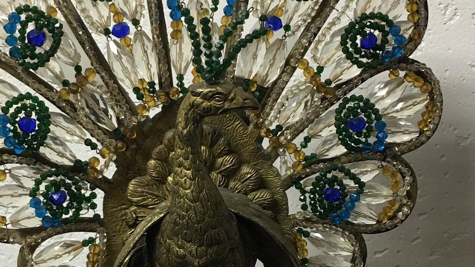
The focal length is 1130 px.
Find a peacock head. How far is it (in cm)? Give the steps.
Position in the image: (217, 100)
Opposite edges: (183, 102), (255, 98)
Apparent span = √((255 − 183)² + (102 − 98)²) = 72 px
Physical span ≈ 4.3 cm
Depth = focal length × physical span ÷ apparent span = 1130 × 4.3 ÷ 72 = 67.5 cm
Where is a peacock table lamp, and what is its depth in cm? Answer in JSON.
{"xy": [192, 138], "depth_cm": 68.8}
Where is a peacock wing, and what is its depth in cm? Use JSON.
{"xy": [267, 240], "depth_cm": 71.5}
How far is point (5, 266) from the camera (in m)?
0.956
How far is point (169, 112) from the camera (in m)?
0.724
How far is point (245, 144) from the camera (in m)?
0.727
